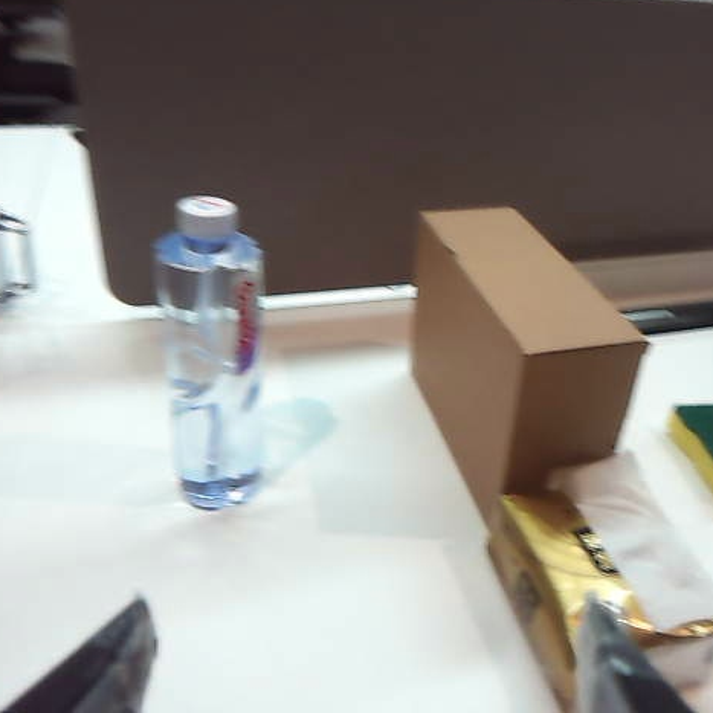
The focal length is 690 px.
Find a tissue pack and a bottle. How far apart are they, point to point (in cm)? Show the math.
Tissue pack: at (602, 577), depth ~ 42.7 cm
Bottle: at (216, 364), depth ~ 46.2 cm
Gap in the image plane ~ 28.1 cm
Depth gap = 46.2 - 42.7 = 3.5 cm
Straight-line distance = sqrt(gap in the image plane**2 + depth gap**2) = sqrt(28.1**2 + 3.5**2) = 28.3 cm
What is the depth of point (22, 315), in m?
0.731
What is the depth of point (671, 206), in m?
0.894
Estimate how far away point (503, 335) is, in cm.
46.3
